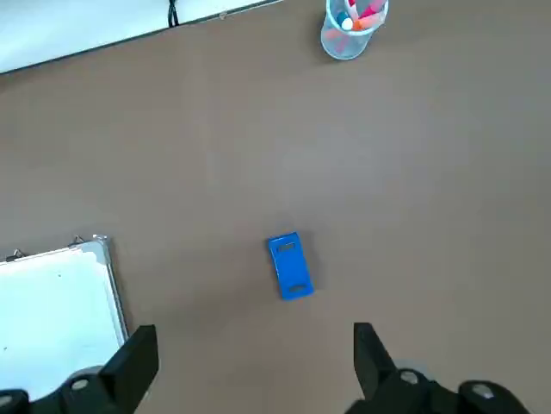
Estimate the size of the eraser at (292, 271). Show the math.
Physical size ≈ 11.0 cm
Edge pixels: (282, 234), (299, 297)
Size in the image = √((299 − 282)² + (297 − 234)²) = 65 px
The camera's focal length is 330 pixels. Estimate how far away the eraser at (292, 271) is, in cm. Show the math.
Distance = focal length × physical size / size in the image = 330 × 11.0 / 65 = 55.8 cm
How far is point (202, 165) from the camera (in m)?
0.591
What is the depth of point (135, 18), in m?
0.572
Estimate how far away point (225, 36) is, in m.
0.580
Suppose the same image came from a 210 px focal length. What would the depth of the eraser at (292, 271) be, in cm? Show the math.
Distance = focal length × physical size / size in the image = 210 × 11.0 / 65 = 35.5 cm
